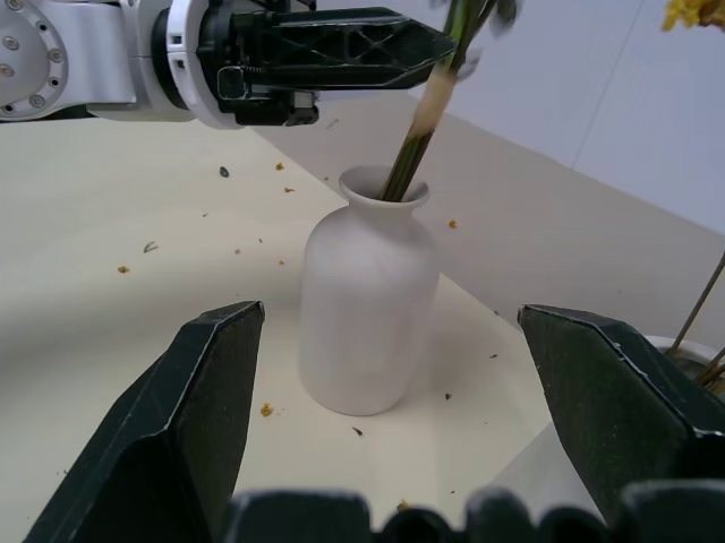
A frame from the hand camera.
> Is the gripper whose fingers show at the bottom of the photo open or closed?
It is open, with a wide gap between its two dark fingers.
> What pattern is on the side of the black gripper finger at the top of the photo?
It has a raised criss-cross pattern of X shapes.
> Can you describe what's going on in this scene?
A white robot arm with a black gripper reaches in from the upper left, next to some stems standing in a white vase. Small dried bits are scattered over the pale surface around it. Two dark fingers of another gripper frame the view from below, and part of another container with stems shows at the right.
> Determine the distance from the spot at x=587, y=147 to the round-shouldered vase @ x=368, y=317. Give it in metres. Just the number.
0.564
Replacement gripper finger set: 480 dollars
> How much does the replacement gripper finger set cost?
480 dollars
